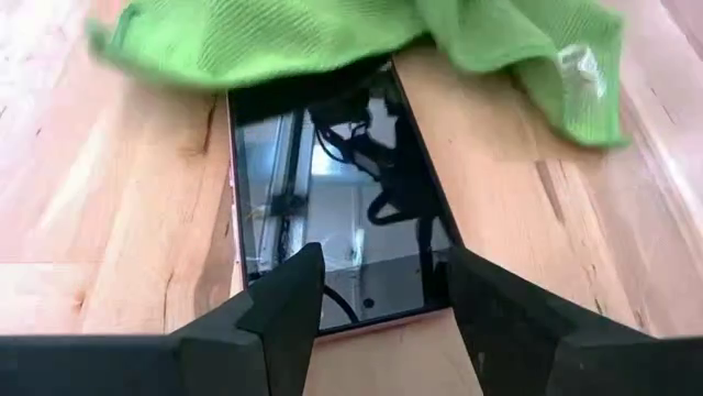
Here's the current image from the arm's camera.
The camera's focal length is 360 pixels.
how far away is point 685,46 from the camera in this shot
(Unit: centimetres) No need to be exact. 18 cm.
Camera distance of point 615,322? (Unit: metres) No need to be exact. 0.06 m.
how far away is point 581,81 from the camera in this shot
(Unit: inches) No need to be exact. 6 in.
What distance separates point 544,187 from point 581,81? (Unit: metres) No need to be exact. 0.05 m.
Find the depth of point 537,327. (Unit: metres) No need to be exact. 0.06 m.
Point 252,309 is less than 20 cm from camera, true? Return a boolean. True
